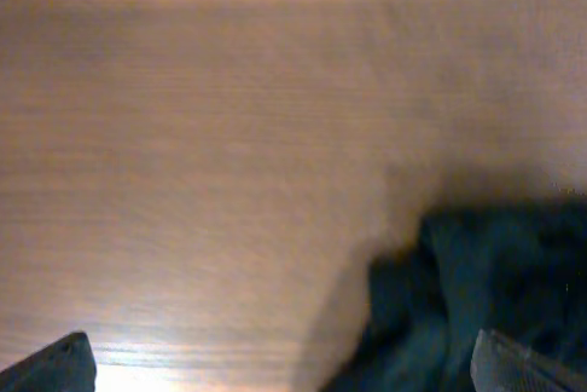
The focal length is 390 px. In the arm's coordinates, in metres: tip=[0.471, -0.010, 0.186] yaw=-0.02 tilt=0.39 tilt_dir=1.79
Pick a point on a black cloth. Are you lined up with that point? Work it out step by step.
Black cloth: at (548, 272)
Where the gripper would land: (310, 238)
Offset right in the picture ≈ 0.162 m
Offset up in the picture ≈ -0.021 m
Picture right, in the arm's axes = (cos(yaw), sin(yaw)) = (cos(-0.02), sin(-0.02)) = (1.000, -0.020)
Picture up, in the arm's axes = (-sin(yaw), cos(yaw)) = (0.020, 1.000)
Move = offset right × picture right + offset up × picture up = 0.162 × (1.000, -0.020) + (-0.021) × (0.020, 1.000) = (0.162, -0.024) m
New position = tip + move = (0.471, -0.010) + (0.162, -0.024) = (0.633, -0.034) m
Distance to move = √(0.162² + (-0.024)²) = 0.164 m
Lined up (within 0.02 m)? 0.164 ≥ 0.02, so no
